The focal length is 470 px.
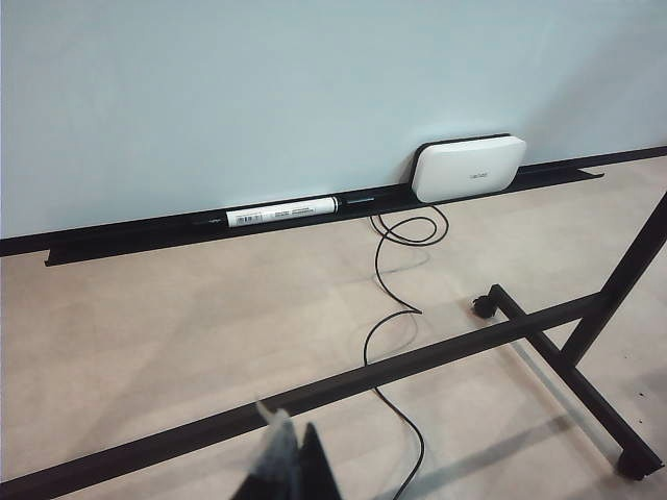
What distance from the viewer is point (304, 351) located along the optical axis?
1.162 meters

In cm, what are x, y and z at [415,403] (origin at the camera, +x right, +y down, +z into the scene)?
(16.6, 34.9, 108.4)

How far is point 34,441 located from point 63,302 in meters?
0.371

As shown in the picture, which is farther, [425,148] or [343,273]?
[343,273]

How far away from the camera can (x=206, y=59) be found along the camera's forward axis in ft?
1.138

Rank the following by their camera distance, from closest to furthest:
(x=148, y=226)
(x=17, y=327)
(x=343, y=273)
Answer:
(x=148, y=226), (x=17, y=327), (x=343, y=273)

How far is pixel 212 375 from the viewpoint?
108.5cm

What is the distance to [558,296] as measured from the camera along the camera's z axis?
141.5 centimetres

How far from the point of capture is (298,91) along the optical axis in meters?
0.391

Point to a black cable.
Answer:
[402, 303]

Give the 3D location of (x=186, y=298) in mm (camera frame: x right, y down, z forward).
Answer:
(-412, 124, 1248)

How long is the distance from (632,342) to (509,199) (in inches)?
27.02

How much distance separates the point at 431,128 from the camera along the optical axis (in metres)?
0.475

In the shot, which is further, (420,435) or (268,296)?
(268,296)

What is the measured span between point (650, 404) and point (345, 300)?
793 millimetres

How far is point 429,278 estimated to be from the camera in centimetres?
140.9

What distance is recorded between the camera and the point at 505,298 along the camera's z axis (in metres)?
1.234

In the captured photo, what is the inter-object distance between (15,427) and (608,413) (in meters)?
1.215
